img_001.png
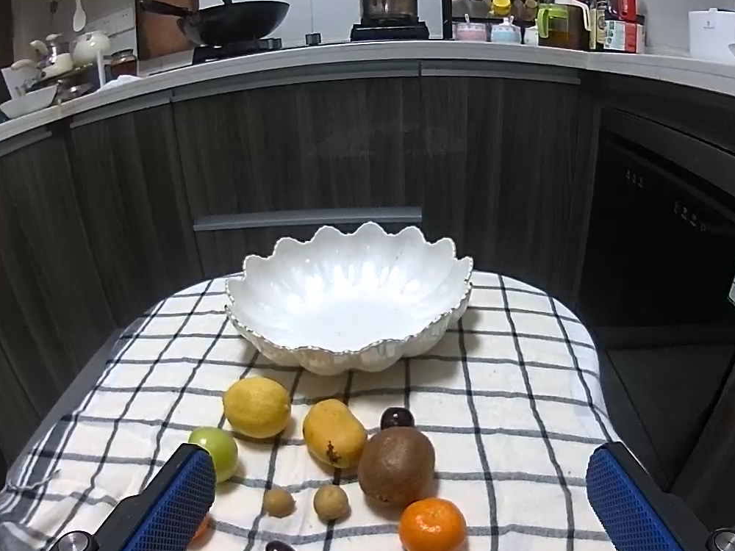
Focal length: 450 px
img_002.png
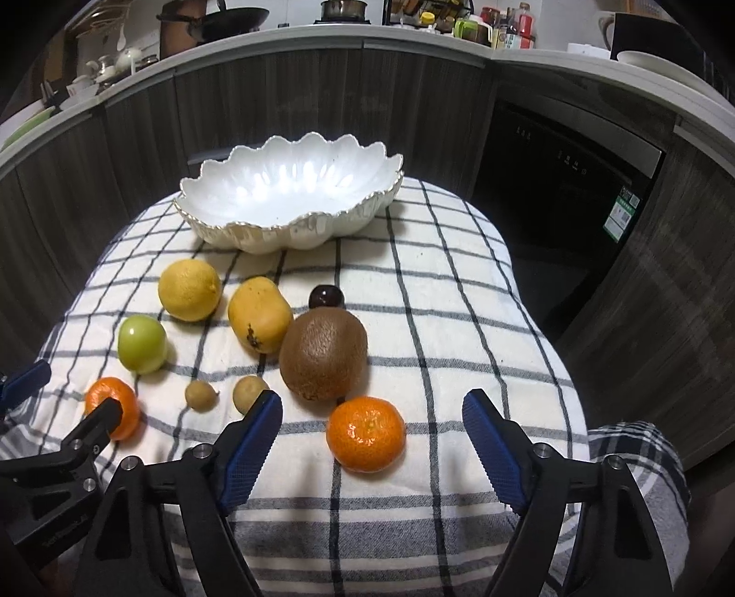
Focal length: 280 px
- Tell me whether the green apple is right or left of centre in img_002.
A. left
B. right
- A. left
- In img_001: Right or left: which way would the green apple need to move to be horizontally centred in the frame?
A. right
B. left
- A. right
